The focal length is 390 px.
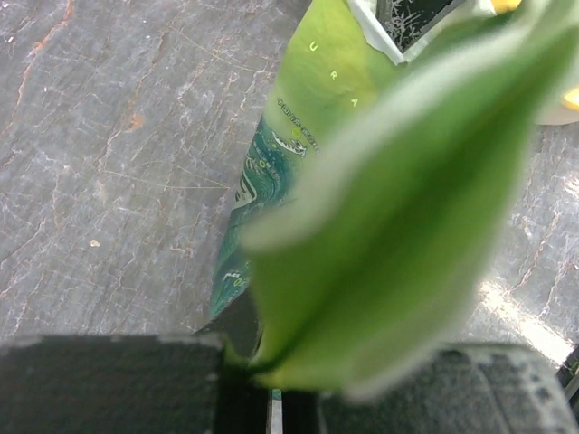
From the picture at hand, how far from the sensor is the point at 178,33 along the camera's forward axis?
16.21 inches

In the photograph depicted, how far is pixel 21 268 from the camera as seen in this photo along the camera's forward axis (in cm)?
36.2

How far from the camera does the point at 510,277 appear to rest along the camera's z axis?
34.2 cm

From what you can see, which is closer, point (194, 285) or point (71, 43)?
point (194, 285)

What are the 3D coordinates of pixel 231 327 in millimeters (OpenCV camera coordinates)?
(-13, 24, 83)

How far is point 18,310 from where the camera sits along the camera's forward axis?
35.4 centimetres

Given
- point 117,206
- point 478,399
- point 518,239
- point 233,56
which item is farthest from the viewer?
point 233,56

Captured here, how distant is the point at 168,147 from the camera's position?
0.383 metres

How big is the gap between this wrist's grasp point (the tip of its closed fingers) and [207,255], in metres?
0.221

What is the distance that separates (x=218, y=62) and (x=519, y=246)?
0.338 meters

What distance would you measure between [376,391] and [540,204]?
392 mm

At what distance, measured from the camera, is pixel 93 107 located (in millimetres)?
397

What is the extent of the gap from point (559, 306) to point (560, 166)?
5.01 inches

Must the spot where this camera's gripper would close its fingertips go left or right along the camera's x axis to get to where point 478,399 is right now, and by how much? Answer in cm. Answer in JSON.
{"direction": "right", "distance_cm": 1.9}

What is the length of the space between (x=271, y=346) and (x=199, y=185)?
0.317 metres

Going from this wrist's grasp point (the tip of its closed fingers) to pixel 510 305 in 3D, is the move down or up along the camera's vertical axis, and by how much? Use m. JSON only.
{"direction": "down", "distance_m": 0.057}

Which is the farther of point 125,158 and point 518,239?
point 125,158

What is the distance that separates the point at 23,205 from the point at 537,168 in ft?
1.613

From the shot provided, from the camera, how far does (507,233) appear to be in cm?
35.0

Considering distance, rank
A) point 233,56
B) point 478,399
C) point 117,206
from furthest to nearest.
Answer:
point 233,56, point 117,206, point 478,399

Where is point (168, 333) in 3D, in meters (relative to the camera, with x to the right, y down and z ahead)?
(-0.107, 0.103, 0.343)

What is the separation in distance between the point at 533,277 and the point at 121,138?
0.405 meters

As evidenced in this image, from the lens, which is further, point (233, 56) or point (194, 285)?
point (233, 56)

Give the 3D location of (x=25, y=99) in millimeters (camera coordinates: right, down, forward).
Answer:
(-277, -123, 402)

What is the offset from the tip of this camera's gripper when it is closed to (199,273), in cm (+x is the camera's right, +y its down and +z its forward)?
(-7.8, 3.2, 20.5)

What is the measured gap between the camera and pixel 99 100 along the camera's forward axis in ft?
1.306

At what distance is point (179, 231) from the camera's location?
0.364 metres
